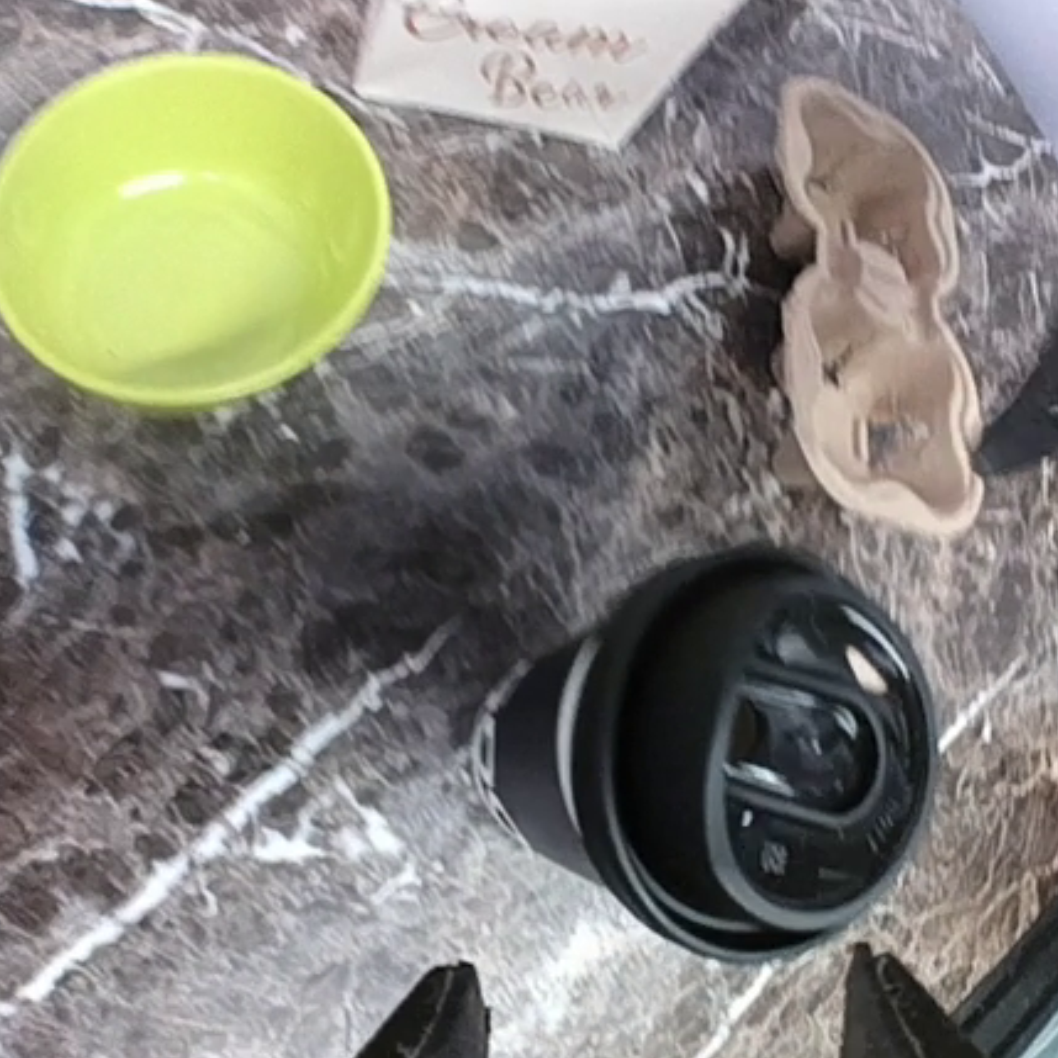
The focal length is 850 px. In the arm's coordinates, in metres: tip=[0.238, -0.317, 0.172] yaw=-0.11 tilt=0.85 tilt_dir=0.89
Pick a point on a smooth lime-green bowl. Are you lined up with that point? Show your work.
Smooth lime-green bowl: pixel (186, 218)
Where the gripper would land if it went straight down: (377, 870)
Offset right in the picture ≈ -0.081 m
Offset up in the picture ≈ 0.189 m
Picture right, in the arm's axes = (cos(yaw), sin(yaw)) = (cos(-0.11), sin(-0.11)) = (0.994, -0.110)
Picture up, in the arm's axes = (-sin(yaw), cos(yaw)) = (0.110, 0.994)
Move = offset right * picture right + offset up * picture up = -0.081 * (0.994, -0.110) + 0.189 * (0.110, 0.994) = (-0.060, 0.197) m
Goal = tip + move = (0.238, -0.317) + (-0.060, 0.197) = (0.178, -0.120) m
Length of the move = sqrt((-0.060)^2 + 0.197^2) = 0.206 m
Lined up (within 0.02 m)? 0.206 >= 0.02, so no
